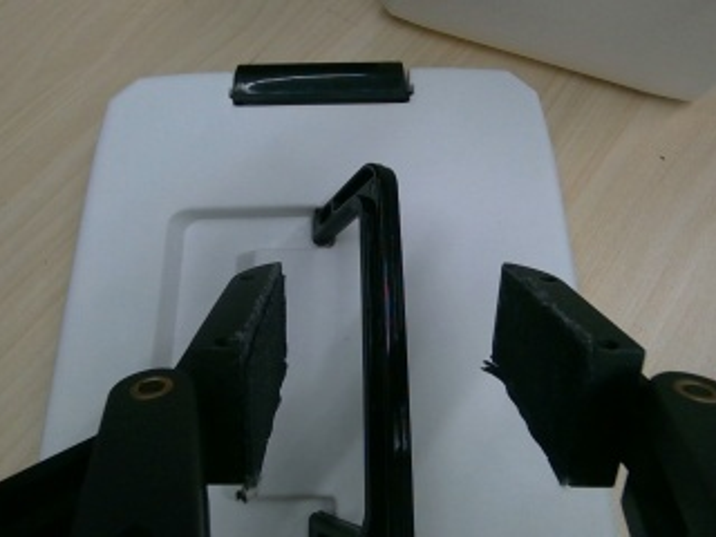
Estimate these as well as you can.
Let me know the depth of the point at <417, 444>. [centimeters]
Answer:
15.1
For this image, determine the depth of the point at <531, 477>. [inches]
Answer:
5.8
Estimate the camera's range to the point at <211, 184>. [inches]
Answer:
7.0
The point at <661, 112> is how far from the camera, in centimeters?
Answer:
21.9
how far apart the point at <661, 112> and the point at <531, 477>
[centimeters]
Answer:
17.2
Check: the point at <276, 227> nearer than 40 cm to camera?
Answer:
Yes.
